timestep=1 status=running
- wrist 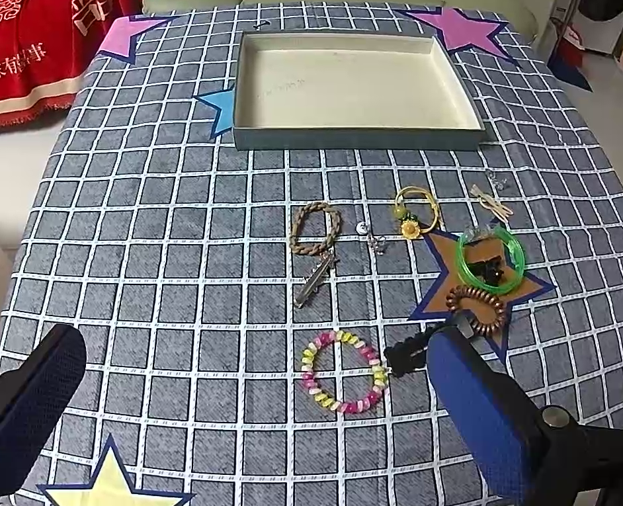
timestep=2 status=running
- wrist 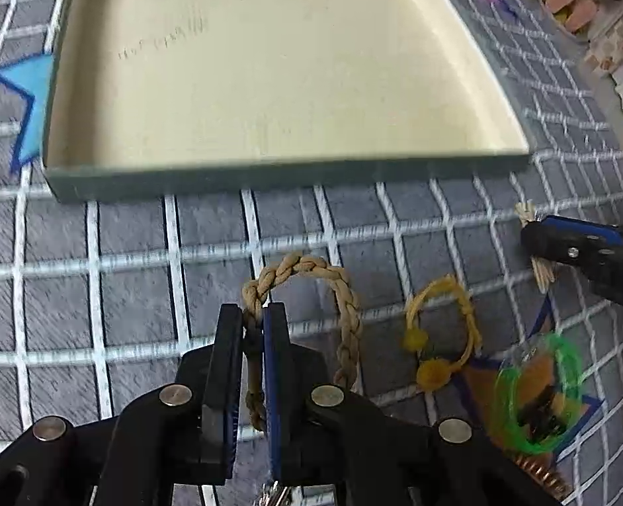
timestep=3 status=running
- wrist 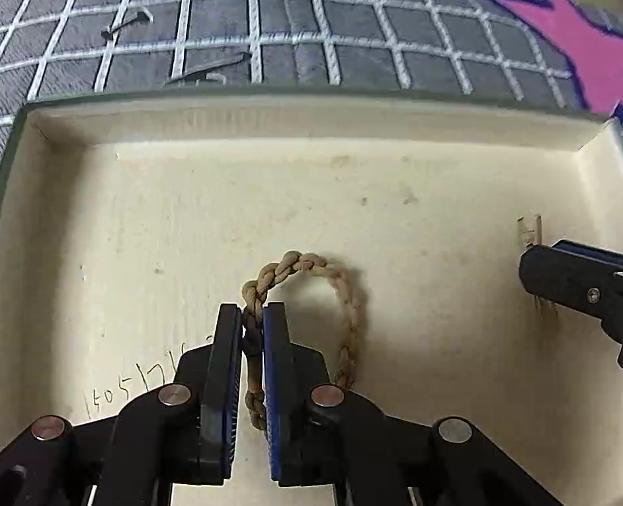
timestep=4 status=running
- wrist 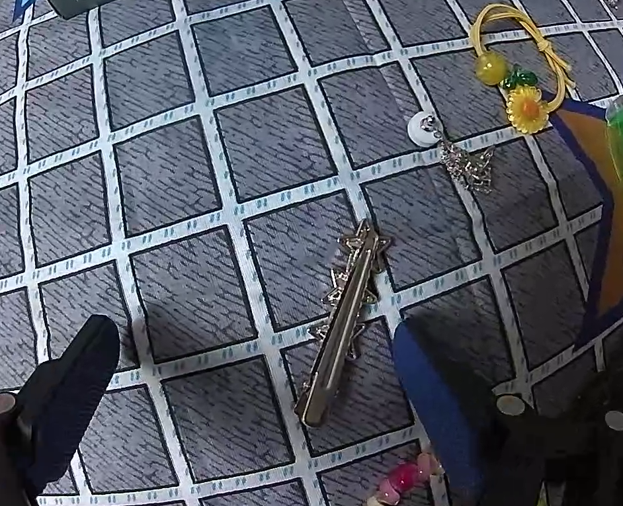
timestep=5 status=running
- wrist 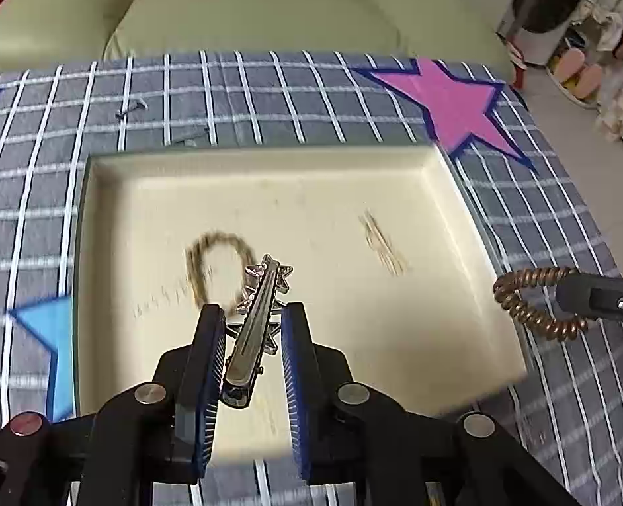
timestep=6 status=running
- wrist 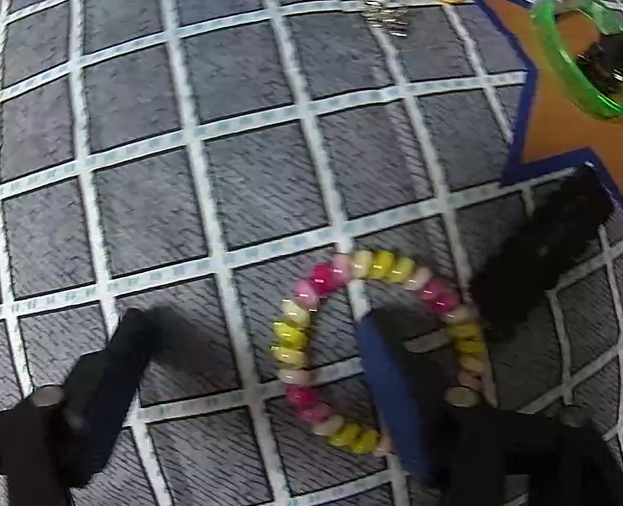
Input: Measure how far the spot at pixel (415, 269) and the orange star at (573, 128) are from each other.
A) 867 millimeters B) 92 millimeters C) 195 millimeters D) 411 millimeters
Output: B) 92 millimeters
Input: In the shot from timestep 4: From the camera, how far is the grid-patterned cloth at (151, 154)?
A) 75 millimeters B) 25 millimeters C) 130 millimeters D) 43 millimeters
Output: C) 130 millimeters
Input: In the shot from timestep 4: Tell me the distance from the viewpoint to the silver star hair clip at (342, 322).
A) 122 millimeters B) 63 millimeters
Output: A) 122 millimeters
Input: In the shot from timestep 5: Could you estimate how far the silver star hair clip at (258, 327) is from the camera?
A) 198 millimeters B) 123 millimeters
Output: B) 123 millimeters
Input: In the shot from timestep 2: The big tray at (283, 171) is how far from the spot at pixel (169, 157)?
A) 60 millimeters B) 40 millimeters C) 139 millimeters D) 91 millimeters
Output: A) 60 millimeters
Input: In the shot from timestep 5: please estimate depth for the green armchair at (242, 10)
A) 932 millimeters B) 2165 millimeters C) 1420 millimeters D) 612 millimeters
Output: D) 612 millimeters
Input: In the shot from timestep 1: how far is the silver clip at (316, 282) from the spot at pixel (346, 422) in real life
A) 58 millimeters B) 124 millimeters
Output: B) 124 millimeters
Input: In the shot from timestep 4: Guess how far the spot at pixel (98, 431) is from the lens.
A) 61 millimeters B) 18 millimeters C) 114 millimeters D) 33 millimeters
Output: C) 114 millimeters
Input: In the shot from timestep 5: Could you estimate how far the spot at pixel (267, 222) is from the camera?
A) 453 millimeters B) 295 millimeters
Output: B) 295 millimeters
